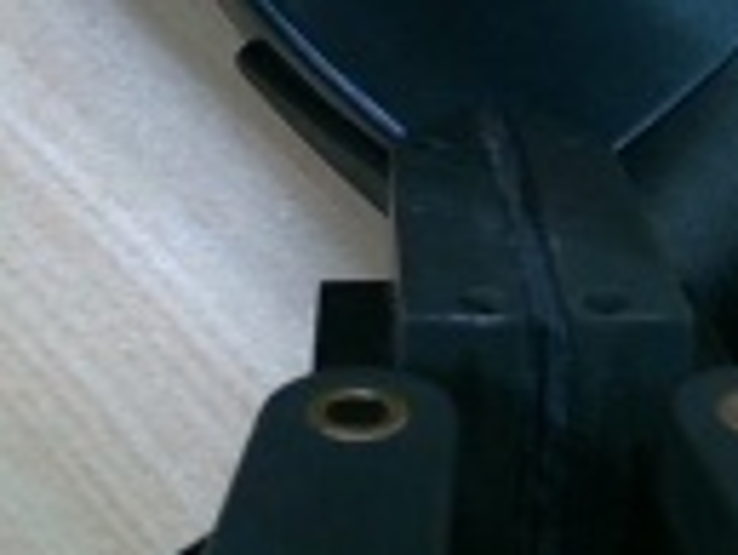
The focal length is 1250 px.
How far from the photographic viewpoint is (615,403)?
0.075 meters

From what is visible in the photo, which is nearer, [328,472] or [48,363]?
[328,472]

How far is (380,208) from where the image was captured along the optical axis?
0.416 ft

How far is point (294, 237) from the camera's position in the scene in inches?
5.01

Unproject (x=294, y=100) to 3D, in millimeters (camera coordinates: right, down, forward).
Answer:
(-8, -18, 127)

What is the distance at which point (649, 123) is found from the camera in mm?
108

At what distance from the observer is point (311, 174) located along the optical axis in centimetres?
12.9

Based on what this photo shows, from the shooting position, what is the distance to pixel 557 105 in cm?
10.2

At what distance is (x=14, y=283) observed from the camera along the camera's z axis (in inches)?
5.07

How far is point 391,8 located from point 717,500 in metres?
0.070

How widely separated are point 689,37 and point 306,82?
0.124 feet

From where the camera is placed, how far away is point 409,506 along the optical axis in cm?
6.3

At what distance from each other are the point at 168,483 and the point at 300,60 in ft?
0.140

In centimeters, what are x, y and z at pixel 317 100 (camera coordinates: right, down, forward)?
(-0.5, -1.8, 12.4)

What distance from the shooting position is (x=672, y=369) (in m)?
0.074

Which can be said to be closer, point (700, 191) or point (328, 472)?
point (328, 472)

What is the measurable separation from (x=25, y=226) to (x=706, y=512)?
8.6 centimetres

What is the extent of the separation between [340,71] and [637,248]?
5.0 centimetres

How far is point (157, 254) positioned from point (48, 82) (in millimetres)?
25

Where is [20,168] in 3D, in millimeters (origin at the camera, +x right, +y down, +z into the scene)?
(-37, -12, 133)
